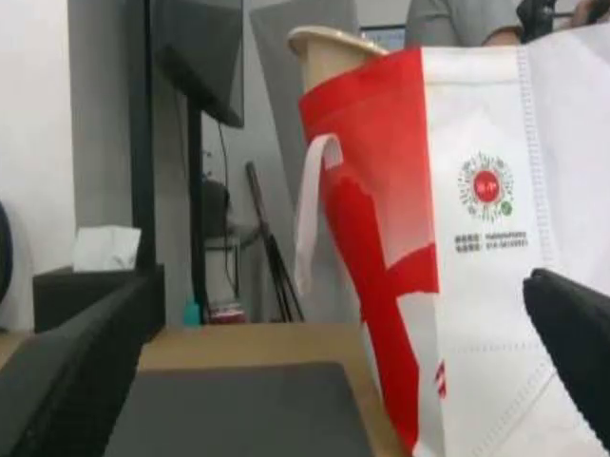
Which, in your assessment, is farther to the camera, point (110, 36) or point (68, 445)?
point (110, 36)

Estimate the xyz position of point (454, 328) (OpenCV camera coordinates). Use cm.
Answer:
(12.5, 6.2, 37.5)

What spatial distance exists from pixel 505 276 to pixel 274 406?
32.1cm

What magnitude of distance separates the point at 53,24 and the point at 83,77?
94mm

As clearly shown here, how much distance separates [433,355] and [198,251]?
1.355 m

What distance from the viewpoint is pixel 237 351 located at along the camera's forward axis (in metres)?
0.791

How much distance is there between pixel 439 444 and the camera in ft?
1.254

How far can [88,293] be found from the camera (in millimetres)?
801

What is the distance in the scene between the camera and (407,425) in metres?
0.405

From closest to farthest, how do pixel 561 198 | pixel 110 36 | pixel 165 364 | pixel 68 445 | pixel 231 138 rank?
pixel 68 445 → pixel 561 198 → pixel 165 364 → pixel 110 36 → pixel 231 138

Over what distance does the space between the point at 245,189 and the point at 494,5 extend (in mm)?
2155

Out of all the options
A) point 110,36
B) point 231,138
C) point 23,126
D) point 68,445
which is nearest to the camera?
point 68,445

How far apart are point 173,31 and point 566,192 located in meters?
0.732

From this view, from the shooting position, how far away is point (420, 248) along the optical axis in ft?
1.254

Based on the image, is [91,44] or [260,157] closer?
[91,44]

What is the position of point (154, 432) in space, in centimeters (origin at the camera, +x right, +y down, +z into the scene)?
(-16.6, 17.0, 49.5)

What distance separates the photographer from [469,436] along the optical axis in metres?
0.378

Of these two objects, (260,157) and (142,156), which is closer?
(142,156)

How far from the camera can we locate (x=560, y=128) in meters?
0.375

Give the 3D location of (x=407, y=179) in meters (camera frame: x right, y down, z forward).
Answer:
(0.088, -0.031, 0.389)

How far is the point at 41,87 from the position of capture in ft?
2.919

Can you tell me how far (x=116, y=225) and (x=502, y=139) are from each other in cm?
95.1

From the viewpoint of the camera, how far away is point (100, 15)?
3.338ft
